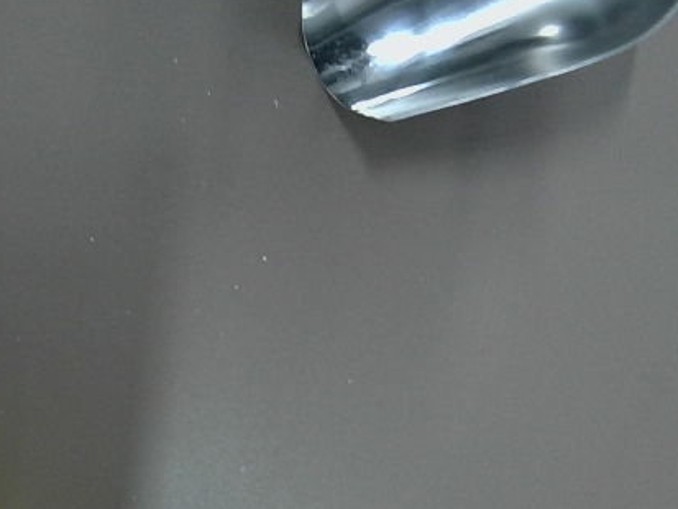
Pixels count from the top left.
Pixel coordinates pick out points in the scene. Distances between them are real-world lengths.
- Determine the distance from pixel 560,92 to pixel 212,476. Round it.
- Best guess: 9 in.
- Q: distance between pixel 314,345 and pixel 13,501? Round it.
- ~6 in
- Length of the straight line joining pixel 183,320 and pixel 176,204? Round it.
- Best guess: 2 in.
